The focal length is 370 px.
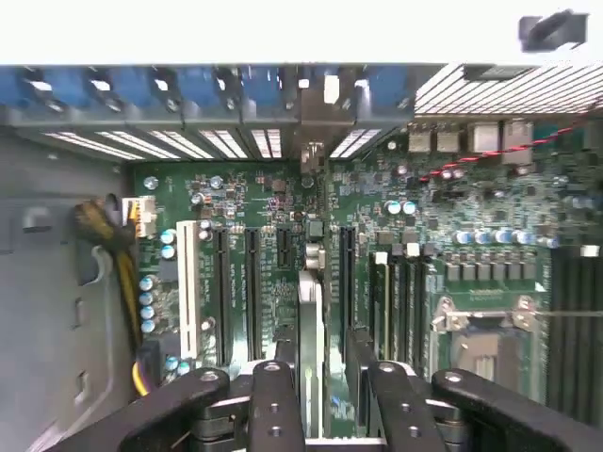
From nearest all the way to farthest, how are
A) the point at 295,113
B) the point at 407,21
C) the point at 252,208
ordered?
the point at 407,21, the point at 295,113, the point at 252,208

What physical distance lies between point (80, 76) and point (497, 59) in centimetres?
12.0

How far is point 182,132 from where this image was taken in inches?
5.75

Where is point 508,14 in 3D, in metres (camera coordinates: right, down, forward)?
(0.052, -0.054, 0.092)

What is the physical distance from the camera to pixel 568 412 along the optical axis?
10.06 inches

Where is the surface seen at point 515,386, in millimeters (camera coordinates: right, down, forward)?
(148, 108, 253)

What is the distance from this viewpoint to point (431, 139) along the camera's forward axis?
0.748 ft

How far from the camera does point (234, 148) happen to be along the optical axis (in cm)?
18.9

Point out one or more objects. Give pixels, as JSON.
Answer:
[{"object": "gpu", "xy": [309, 320]}]

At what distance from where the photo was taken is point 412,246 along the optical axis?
227 mm

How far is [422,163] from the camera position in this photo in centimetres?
24.0

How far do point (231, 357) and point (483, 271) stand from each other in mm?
176

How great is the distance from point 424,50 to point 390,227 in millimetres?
162

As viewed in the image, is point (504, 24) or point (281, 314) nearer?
point (504, 24)

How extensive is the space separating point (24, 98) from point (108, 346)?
0.145 m

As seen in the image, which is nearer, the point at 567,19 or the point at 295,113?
the point at 567,19

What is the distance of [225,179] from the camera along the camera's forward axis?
0.238 meters

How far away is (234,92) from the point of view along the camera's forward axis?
4.97 inches
